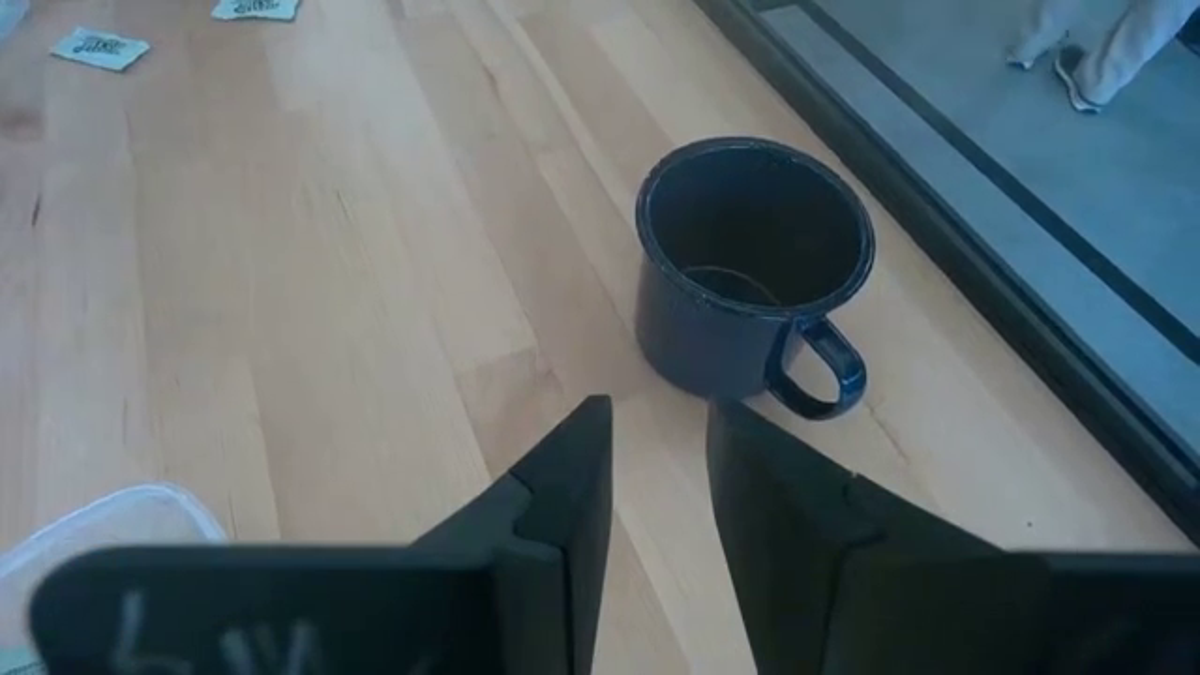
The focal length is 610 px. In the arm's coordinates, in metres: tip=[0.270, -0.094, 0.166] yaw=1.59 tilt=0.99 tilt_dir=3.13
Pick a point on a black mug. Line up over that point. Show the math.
Black mug: at (756, 235)
Going straight down, the gripper lands at: (609, 632)
Offset right in the picture: about 0.077 m
Offset up in the picture: about 0.183 m
Picture right, in the arm's axes = (cos(yaw), sin(yaw)) = (cos(1.59), sin(1.59)) = (-0.019, 1.000)
Picture up, in the arm's axes = (-sin(yaw), cos(yaw)) = (-1.000, -0.019)
Move = offset right * picture right + offset up * picture up = 0.077 * (-0.019, 1.000) + 0.183 * (-1.000, -0.019) = (-0.184, 0.074) m
New position = tip + move = (0.270, -0.094) + (-0.184, 0.074) = (0.086, -0.020) m
Distance to move = sqrt((-0.184)^2 + 0.074^2) = 0.198 m
Lined up before moving (within 0.02 m)? 0.198 >= 0.02, so no
